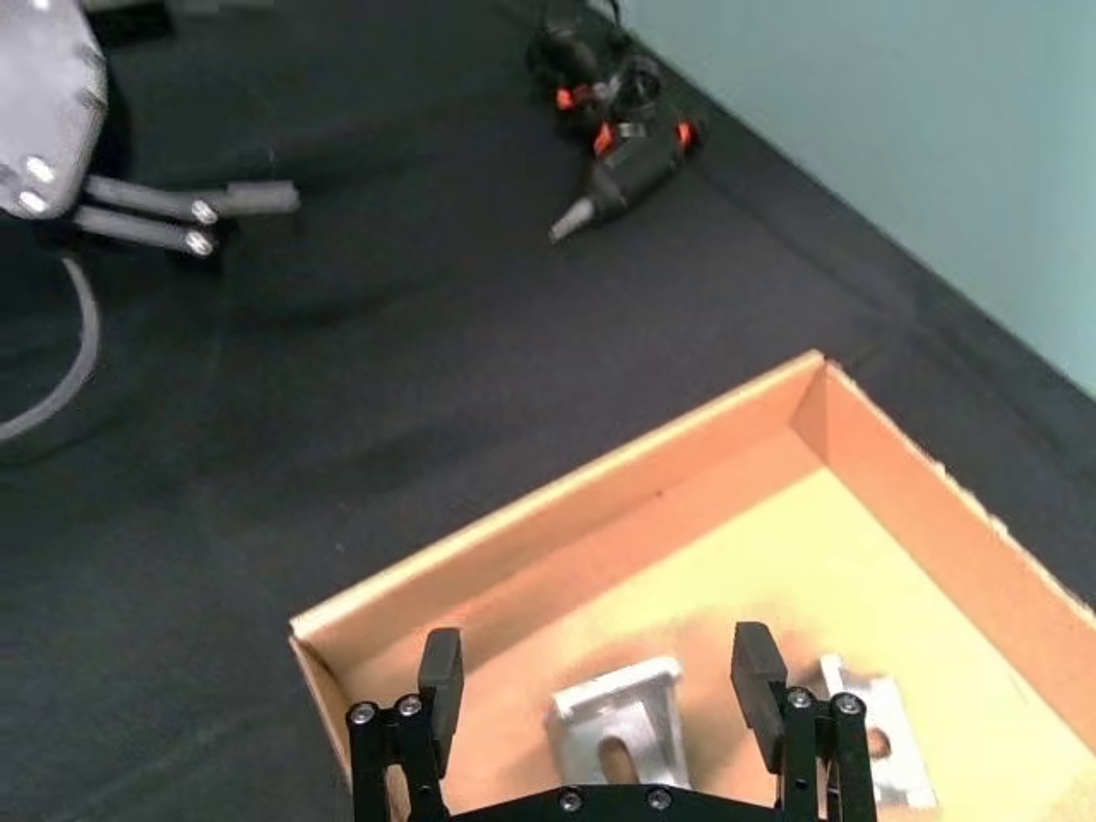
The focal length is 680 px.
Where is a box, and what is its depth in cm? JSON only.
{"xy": [781, 506], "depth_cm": 25.4}
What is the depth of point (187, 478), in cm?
24.9
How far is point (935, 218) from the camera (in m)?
0.60
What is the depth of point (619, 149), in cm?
33.2
